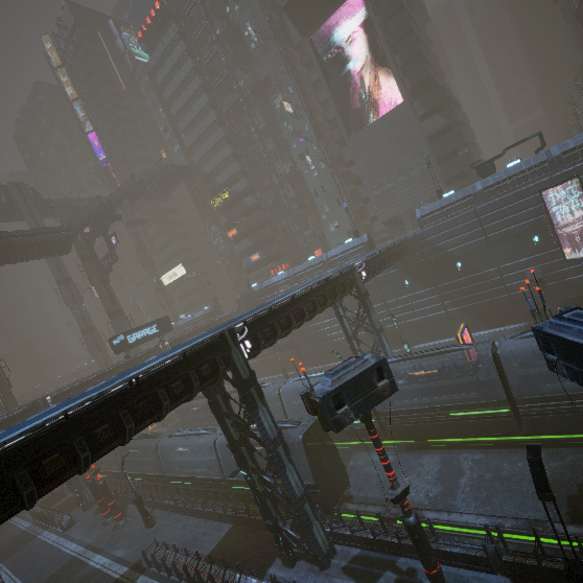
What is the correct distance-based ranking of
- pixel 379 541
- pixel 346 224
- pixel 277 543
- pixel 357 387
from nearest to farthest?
pixel 357 387
pixel 379 541
pixel 277 543
pixel 346 224

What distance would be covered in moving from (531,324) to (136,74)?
77.7m

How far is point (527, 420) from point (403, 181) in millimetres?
34723

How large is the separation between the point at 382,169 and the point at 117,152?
193 feet

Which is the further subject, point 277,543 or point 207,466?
point 207,466

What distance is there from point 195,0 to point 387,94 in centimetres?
3418

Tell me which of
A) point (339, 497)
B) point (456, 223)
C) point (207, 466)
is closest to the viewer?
point (339, 497)

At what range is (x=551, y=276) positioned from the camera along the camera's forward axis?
95.4ft

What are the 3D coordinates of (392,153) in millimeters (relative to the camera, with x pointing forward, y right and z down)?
(44293, 13392, -18234)

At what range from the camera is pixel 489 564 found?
11685mm

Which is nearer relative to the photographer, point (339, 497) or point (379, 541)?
point (379, 541)

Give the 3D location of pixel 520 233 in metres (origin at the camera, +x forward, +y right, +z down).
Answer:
(29.71, 20.79, -5.22)

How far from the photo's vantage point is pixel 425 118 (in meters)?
44.1

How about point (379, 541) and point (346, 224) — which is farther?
point (346, 224)

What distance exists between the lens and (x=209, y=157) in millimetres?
60626

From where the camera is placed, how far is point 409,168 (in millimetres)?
43653

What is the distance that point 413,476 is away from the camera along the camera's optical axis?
1971 centimetres

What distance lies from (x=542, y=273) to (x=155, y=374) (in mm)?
32497

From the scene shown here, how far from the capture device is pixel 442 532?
49.8ft

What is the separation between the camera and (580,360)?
22.2 feet

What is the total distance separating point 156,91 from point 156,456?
64708 millimetres

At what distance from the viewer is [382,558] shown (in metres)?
14.2

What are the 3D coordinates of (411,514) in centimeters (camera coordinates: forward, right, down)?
(1078, 399, 744)
